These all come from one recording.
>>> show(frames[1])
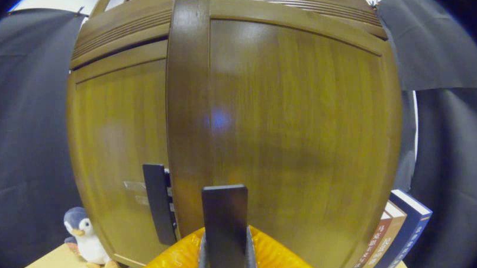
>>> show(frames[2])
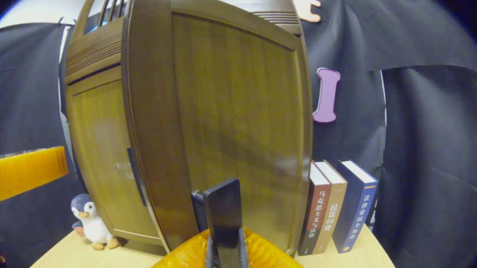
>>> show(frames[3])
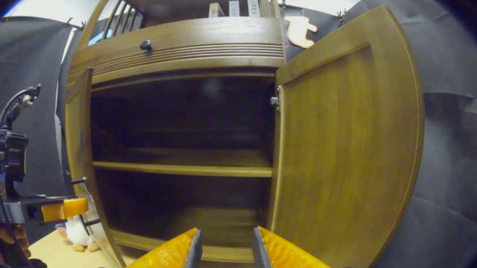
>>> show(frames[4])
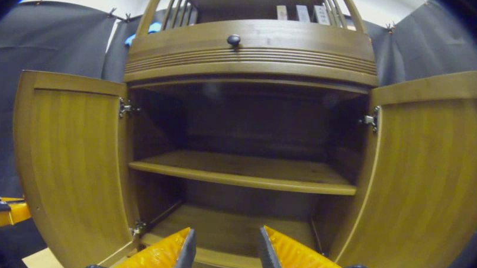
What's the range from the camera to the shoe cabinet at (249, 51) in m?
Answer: 0.335 m
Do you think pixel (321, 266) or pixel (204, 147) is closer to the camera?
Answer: pixel (321, 266)
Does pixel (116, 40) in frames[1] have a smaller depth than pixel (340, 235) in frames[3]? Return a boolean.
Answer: false
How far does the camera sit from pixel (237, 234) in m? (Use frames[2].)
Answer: 0.124 m
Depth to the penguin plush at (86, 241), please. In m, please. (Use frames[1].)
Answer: 0.313 m
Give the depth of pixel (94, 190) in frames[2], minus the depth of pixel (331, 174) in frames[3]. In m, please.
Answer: 0.205 m
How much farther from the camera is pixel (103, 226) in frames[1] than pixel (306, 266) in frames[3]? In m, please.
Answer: 0.216 m
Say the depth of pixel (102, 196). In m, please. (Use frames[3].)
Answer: 0.512 m
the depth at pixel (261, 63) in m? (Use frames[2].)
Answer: 0.223 m
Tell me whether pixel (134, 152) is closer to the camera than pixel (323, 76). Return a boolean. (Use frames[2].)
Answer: true
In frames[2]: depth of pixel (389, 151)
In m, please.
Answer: 0.786 m
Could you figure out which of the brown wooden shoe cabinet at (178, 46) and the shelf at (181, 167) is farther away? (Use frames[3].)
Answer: the shelf
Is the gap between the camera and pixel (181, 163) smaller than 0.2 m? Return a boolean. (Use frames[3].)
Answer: false
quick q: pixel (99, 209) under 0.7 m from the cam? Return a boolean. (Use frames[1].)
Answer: true
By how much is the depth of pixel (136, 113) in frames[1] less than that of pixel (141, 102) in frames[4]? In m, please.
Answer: 0.226 m
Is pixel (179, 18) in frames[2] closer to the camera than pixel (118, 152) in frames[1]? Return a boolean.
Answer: true
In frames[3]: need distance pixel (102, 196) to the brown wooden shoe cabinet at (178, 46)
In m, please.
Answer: 0.601 m
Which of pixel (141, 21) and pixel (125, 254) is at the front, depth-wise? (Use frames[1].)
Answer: pixel (141, 21)
